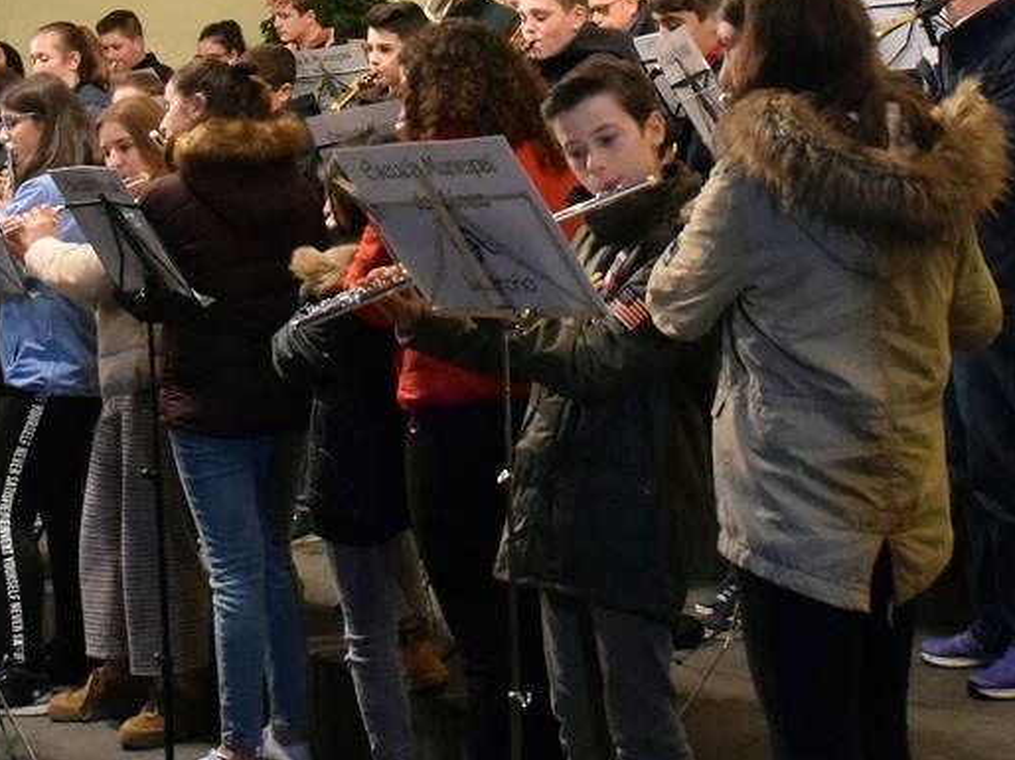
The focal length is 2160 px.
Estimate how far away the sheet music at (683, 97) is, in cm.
603.5
